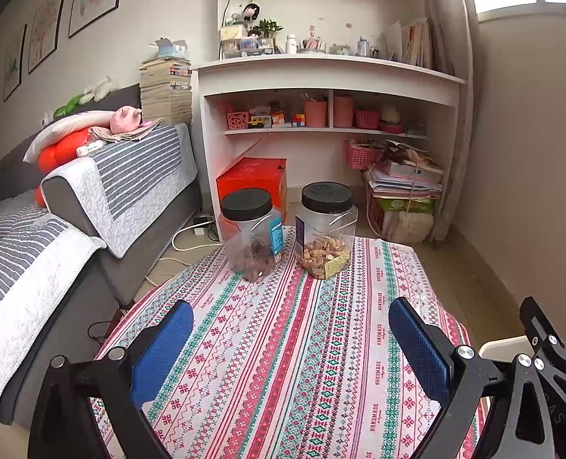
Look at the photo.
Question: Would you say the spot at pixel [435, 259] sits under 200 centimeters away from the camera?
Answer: Yes.

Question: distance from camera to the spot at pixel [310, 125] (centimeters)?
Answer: 104.9 centimeters.

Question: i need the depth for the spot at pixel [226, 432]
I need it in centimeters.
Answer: 22.2 centimeters.

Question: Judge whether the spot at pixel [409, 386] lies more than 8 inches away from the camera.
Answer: Yes.

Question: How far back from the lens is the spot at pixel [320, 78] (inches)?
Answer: 27.2 inches.

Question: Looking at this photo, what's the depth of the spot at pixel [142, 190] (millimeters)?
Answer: 763 millimeters.

